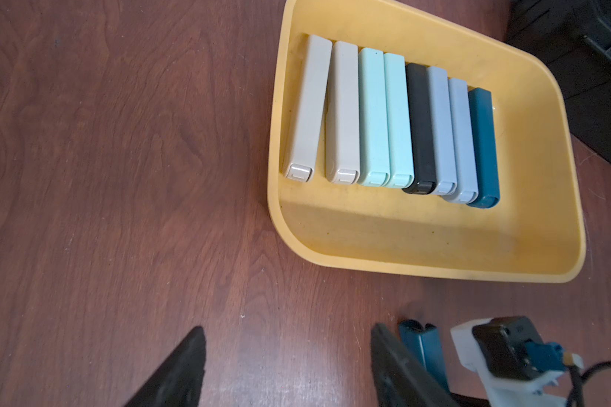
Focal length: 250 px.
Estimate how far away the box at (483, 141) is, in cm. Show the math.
Physical size: about 14.0 cm
Edge pixels: (483, 89), (484, 208)
Size in pixels = sqrt((484 - 483)^2 + (208 - 89)^2) = 119 px
Depth = focal length * physical size / size in pixels = 250 * 14.0 / 119 = 29.4 cm
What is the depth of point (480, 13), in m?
0.398
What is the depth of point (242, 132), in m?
0.257
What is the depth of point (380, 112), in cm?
26.4
